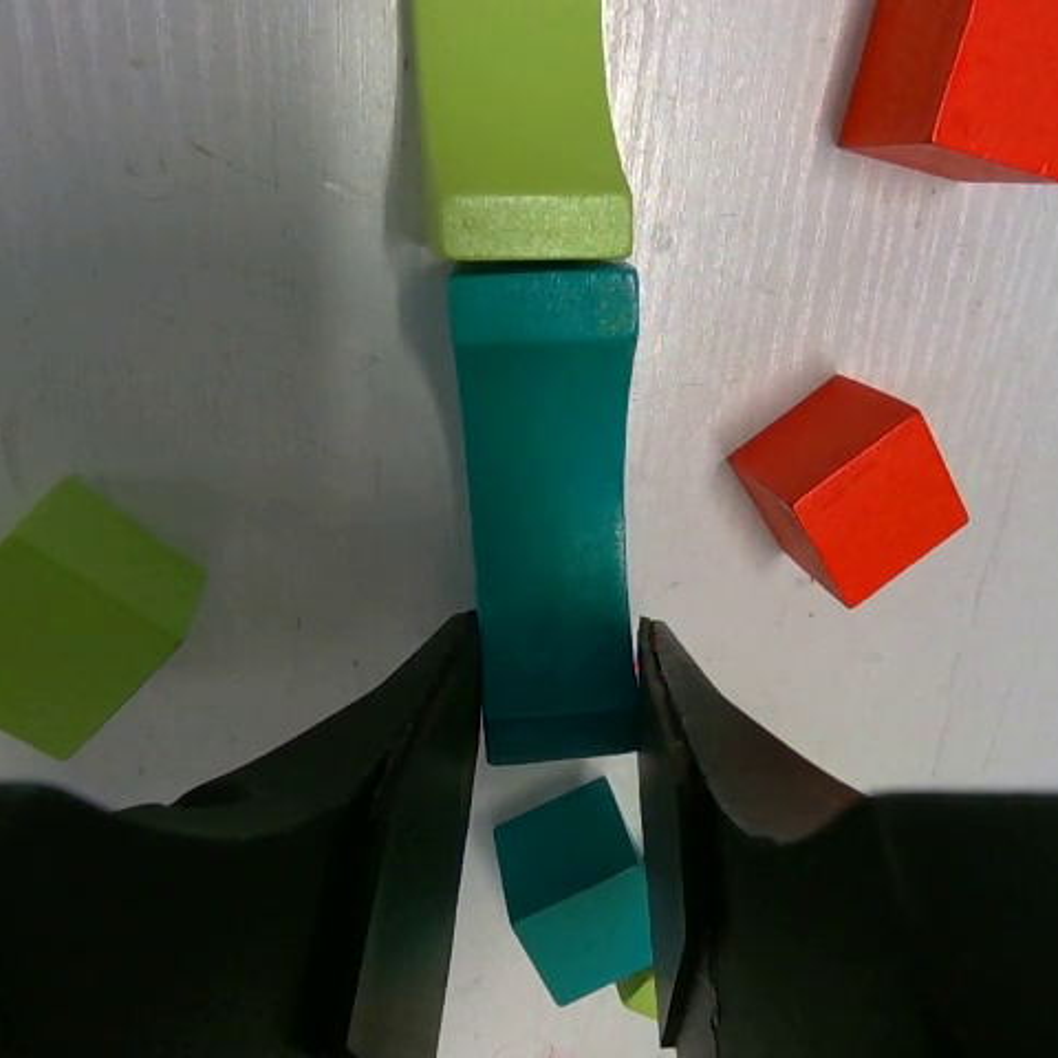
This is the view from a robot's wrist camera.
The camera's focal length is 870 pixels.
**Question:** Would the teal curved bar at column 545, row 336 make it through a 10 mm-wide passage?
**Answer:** no

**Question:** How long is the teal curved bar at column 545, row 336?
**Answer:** about 72 mm

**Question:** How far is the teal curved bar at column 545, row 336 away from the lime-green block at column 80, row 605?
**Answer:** about 70 mm

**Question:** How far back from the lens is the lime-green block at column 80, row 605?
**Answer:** about 111 mm

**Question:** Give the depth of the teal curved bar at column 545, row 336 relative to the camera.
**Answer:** about 112 mm

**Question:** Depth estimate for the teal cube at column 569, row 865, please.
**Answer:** about 157 mm

